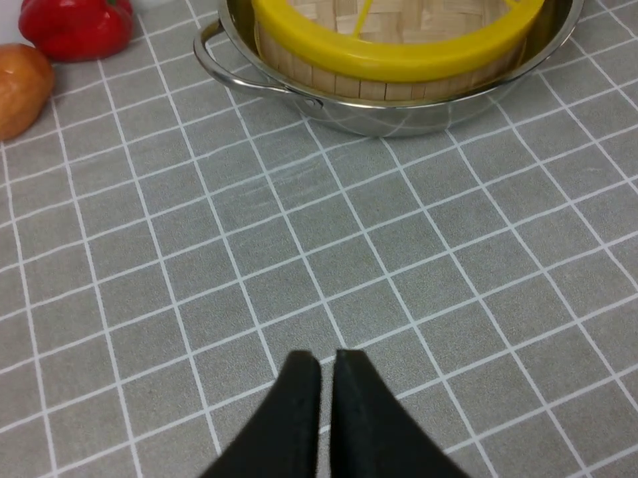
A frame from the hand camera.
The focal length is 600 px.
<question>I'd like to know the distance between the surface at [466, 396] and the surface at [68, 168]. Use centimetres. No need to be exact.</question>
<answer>34</answer>
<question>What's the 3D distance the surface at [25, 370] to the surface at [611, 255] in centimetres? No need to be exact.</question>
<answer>39</answer>
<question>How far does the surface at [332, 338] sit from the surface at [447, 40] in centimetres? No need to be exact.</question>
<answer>21</answer>
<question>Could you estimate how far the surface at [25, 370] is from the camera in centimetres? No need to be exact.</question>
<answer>39</answer>
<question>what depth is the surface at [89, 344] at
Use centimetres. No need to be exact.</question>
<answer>39</answer>
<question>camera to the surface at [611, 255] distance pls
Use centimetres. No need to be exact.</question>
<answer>41</answer>
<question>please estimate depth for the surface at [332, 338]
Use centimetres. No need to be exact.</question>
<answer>39</answer>
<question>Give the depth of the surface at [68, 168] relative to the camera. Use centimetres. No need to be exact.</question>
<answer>48</answer>
